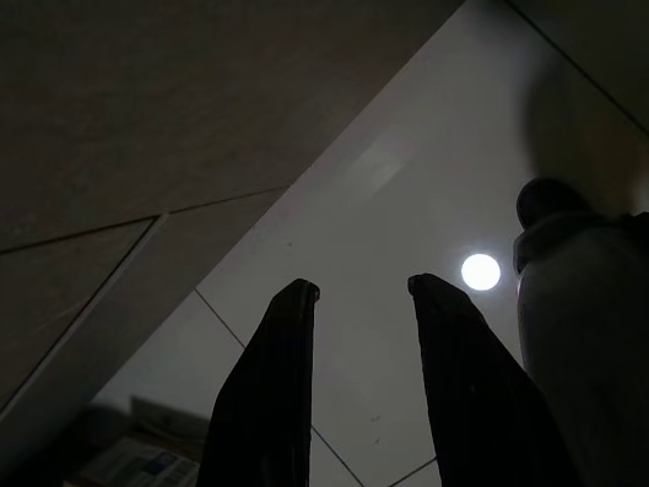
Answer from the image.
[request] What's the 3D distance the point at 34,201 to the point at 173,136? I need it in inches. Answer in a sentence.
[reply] distance from the point at 34,201 to the point at 173,136 is roughly 3.2 inches
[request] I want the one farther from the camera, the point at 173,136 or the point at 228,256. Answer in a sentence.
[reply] In terms of distance to the camera, between the point at 173,136 and the point at 228,256 the larger belongs to the point at 228,256.
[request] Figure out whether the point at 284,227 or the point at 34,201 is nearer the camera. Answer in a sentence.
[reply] In this photo, of the point at 34,201 and the point at 284,227, the one closer to the camera is the point at 34,201.
